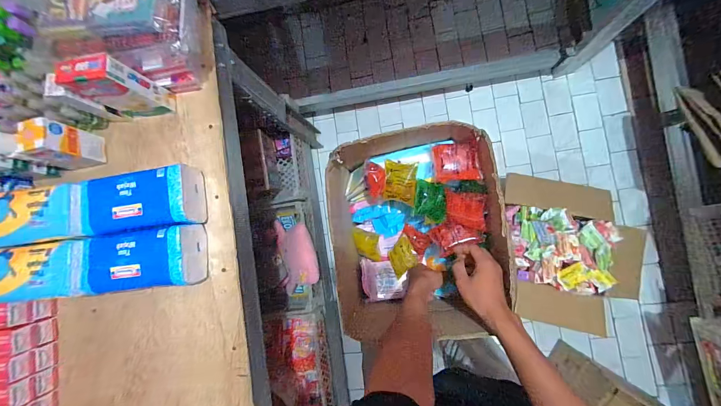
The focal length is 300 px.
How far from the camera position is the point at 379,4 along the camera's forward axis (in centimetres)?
130.9

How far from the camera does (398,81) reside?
1323 millimetres

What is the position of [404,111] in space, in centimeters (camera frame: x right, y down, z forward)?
(19.4, -40.2, 134.1)

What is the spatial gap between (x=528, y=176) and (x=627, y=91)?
0.54 m

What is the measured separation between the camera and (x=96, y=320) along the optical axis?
587 millimetres

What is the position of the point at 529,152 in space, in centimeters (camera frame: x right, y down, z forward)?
(69.2, -20.7, 124.2)

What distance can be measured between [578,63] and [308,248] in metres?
1.26

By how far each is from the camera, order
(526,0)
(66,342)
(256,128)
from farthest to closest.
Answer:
1. (526,0)
2. (256,128)
3. (66,342)

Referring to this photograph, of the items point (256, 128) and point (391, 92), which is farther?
point (391, 92)

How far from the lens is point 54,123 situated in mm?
519

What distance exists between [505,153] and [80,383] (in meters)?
1.44

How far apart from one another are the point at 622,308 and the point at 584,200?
1.517ft

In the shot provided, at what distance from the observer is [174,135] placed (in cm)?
58.6

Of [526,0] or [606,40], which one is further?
[526,0]

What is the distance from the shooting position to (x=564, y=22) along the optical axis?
1169 millimetres

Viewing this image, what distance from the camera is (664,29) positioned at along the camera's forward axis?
982mm

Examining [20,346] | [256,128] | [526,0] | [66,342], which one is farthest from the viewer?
[526,0]

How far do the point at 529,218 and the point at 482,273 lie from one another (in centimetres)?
67.9

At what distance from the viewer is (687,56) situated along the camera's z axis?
93.2 centimetres

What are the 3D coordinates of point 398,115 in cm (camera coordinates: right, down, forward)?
(16.7, -38.9, 134.5)

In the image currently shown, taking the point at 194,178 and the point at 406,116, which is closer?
the point at 194,178

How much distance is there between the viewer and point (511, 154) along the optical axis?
1253 millimetres

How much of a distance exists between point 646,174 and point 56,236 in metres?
1.73
